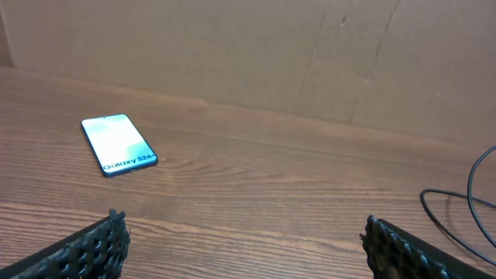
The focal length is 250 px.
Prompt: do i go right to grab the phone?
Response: nope

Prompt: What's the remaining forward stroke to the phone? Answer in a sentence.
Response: The phone is 0.26 metres ahead.

